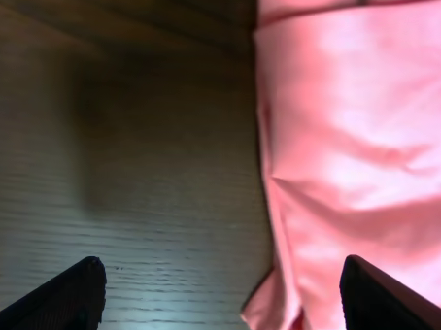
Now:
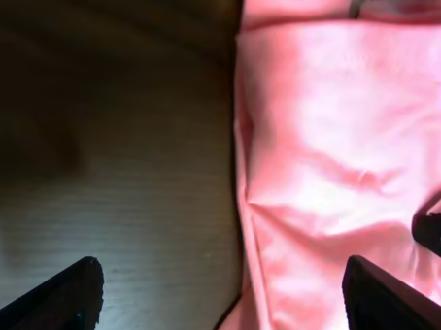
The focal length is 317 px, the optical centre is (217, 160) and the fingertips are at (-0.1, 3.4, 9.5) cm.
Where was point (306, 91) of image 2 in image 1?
[318, 74]
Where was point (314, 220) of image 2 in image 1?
[338, 194]
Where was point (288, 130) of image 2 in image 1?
[304, 110]
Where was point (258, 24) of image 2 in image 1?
[272, 20]
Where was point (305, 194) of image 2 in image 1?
[326, 170]
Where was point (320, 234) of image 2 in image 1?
[345, 208]
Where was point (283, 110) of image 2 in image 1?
[296, 92]
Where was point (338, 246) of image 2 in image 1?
[365, 220]
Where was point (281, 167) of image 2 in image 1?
[299, 144]
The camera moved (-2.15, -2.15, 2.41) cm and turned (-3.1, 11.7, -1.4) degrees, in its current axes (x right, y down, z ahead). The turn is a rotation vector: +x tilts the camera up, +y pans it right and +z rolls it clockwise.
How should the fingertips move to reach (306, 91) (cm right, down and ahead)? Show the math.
Same point in image 1: (318, 74)
Lens distortion: small
Without the rotation = (318, 74) rotated by (3.1, -11.7, 1.4) degrees = (253, 61)
Shift in x = 253 - 306 = -53 px
Pixels from centre = 253 - 217 = 36 px
Depth = (focal length * move right - pixels from centre * move ahead) / shift = (317 * (-2.15) - 36 * 2.41) / (-53) = (-681.55 - 86.76) / (-53) = -768.31 / (-53) = 14.5 cm
Right of the camera = (x - centre x) * depth / focal length = (306 - 217) * 14.5 / 317 = 4.1 cm
Down from the camera = (y - centre y) * depth / focal length = (91 - 160) * 14.5 / 317 = -3.2 cm
From the fingertips = (right, down, depth) - fingertips = (4.1, -3.2, 14.5) - (-0.1, 3.4, 9.5) = (4.2, -6.6, 5.0) cm
If I closed now, would that point be between the fingertips? no
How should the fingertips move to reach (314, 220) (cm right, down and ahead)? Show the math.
Same point in image 1: (338, 194)
Lens distortion: small
Without the rotation = (338, 194) rotated by (3.1, -11.7, 1.4) degrees = (267, 177)
Shift in x = 267 - 314 = -47 px
Pixels from centre = 267 - 217 = 50 px
Depth = (focal length * move right - pixels from centre * move ahead) / shift = (317 * (-2.15) - 50 * 2.41) / (-47) = (-681.55 - 120.5) / (-47) = -802.05 / (-47) = 17.1 cm
Right of the camera = (x - centre x) * depth / focal length = (314 - 217) * 17.1 / 317 = 5.2 cm
Down from the camera = (y - centre y) * depth / focal length = (220 - 160) * 17.1 / 317 = 3.2 cm
From the fingertips = (right, down, depth) - fingertips = (5.2, 3.2, 17.1) - (-0.1, 3.4, 9.5) = (5.3, -0.2, 7.6) cm
If I closed now, would that point be between the fingertips? no
